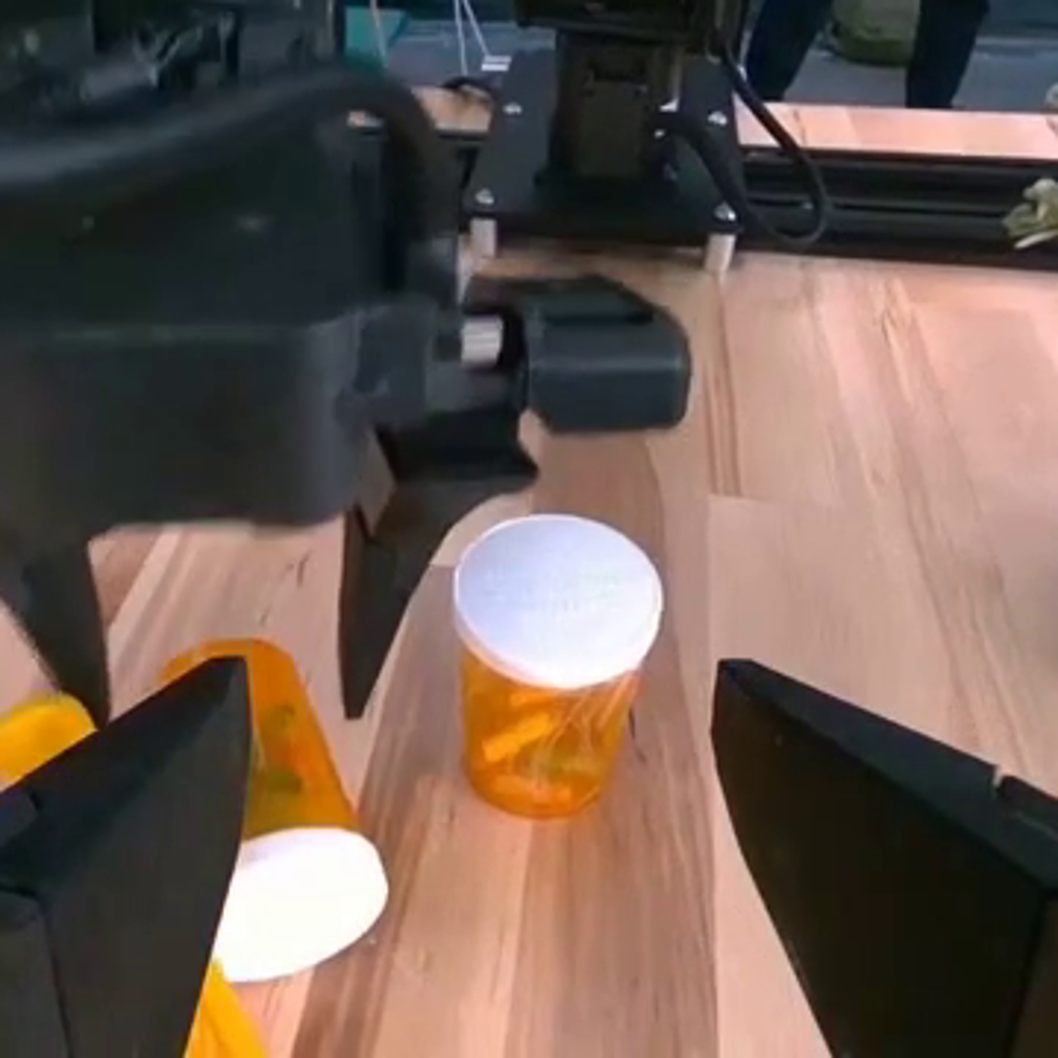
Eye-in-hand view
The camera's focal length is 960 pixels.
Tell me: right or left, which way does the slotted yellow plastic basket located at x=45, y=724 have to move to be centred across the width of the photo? Right.
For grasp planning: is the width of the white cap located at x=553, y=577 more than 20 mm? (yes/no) Yes.
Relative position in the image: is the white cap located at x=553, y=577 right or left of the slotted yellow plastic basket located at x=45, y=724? Right.
